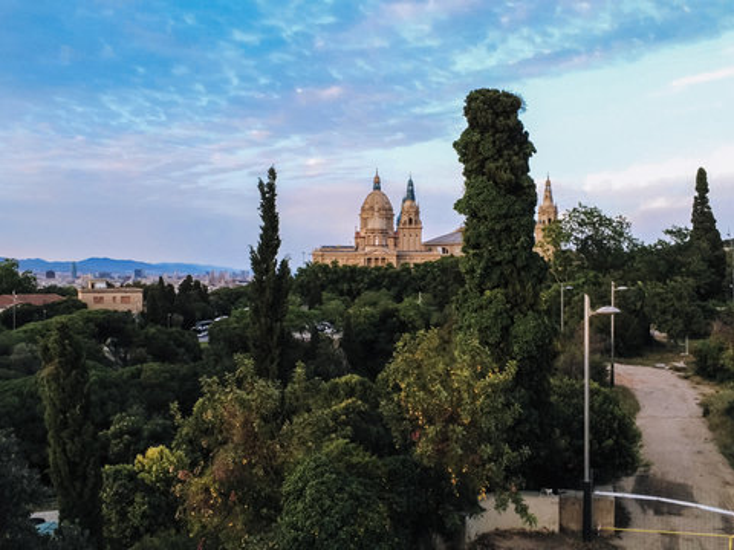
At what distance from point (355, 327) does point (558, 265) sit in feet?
37.4

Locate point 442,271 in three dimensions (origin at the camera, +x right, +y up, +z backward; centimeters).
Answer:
(599, 30, -5100)

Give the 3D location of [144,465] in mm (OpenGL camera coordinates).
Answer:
(-4801, -4110, -13938)

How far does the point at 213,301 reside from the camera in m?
57.4

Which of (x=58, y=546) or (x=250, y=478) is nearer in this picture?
(x=58, y=546)

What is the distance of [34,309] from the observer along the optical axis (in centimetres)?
4294

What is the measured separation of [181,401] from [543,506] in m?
16.3

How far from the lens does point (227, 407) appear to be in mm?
10117

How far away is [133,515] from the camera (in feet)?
43.1

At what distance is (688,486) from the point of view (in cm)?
1462

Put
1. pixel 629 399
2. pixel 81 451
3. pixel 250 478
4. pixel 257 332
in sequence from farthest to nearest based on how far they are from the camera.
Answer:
1. pixel 629 399
2. pixel 257 332
3. pixel 81 451
4. pixel 250 478

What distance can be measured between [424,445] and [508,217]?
20.2ft

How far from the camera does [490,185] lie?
14.6 meters

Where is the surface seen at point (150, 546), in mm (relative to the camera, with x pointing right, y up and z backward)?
(-3677, -4615, -10977)

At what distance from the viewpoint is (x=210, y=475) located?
31.3 feet

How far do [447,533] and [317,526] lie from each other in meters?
3.55

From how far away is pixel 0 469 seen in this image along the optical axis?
7864mm

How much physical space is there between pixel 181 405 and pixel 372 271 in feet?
116

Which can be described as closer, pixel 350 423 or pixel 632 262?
pixel 350 423

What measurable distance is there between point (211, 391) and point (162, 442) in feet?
30.9

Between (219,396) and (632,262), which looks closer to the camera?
(219,396)

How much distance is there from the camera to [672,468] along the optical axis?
51.7 ft

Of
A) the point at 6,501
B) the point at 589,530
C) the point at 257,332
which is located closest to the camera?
the point at 6,501
